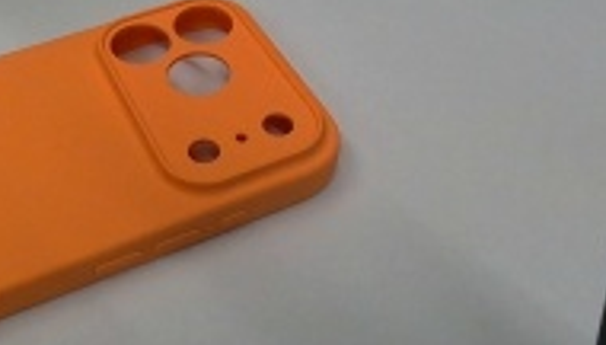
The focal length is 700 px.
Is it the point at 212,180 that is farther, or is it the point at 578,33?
the point at 578,33

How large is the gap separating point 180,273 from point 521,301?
7.7 cm

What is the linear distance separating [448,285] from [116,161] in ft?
0.270

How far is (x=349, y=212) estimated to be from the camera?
0.175 metres

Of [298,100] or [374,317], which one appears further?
[298,100]

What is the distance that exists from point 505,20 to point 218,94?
102 mm

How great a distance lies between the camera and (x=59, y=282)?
0.479 ft

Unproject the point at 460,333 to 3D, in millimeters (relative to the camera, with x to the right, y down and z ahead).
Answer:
(33, 35, 157)

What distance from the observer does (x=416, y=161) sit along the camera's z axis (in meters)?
0.187

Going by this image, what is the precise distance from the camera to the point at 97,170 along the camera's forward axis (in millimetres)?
161

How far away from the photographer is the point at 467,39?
22.1cm

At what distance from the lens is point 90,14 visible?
215mm

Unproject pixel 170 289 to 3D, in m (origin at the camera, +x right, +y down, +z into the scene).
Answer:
(-0.030, 0.027, 0.156)

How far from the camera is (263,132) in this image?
171 mm

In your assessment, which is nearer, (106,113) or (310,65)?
(106,113)

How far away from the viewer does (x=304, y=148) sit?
16.8cm

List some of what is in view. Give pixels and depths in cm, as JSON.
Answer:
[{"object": "orange phone case", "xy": [1, 174], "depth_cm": 15.8}]
